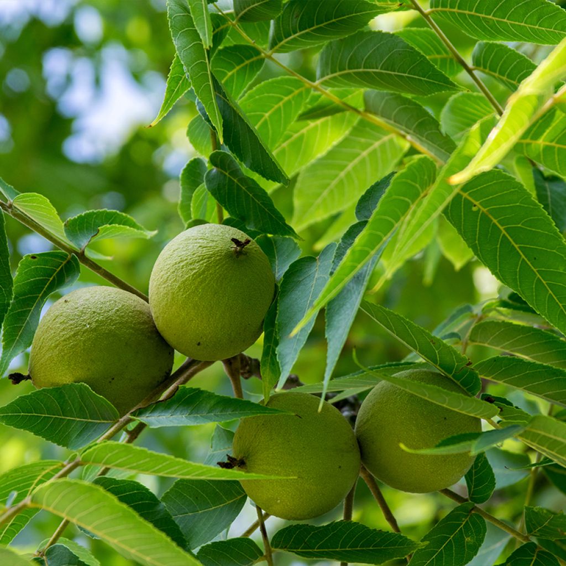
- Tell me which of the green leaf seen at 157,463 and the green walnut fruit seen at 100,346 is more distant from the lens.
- The green walnut fruit.
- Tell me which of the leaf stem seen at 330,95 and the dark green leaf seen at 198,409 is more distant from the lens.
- The leaf stem.
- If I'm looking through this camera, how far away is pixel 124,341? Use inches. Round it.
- ~18 in.
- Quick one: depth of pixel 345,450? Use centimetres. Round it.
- ~45 cm.
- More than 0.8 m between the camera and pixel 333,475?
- Nope.
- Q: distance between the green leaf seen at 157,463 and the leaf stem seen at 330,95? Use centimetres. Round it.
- ~22 cm.
